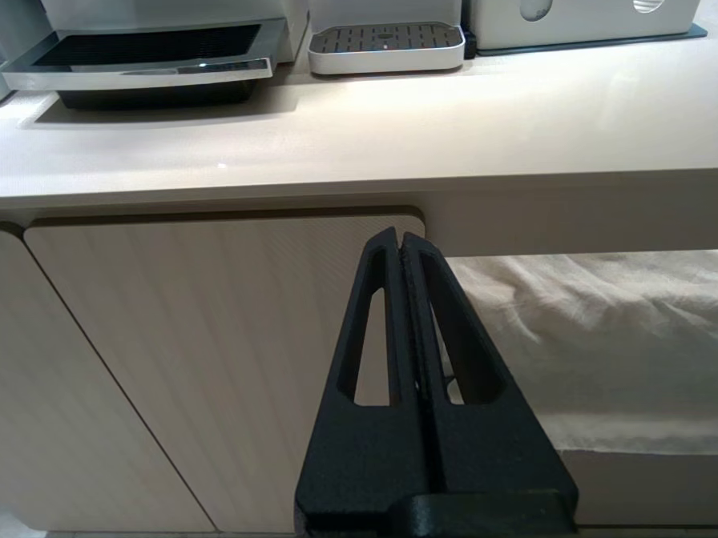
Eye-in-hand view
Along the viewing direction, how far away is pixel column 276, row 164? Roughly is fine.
499 millimetres
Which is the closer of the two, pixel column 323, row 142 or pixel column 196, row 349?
pixel column 323, row 142
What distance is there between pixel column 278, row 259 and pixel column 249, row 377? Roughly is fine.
221 millimetres
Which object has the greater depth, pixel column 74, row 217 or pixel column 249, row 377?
pixel column 249, row 377
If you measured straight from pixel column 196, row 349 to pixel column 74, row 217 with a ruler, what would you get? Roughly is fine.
213 millimetres
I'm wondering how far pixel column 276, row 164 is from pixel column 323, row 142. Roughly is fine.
58 millimetres
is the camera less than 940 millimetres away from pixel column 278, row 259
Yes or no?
yes
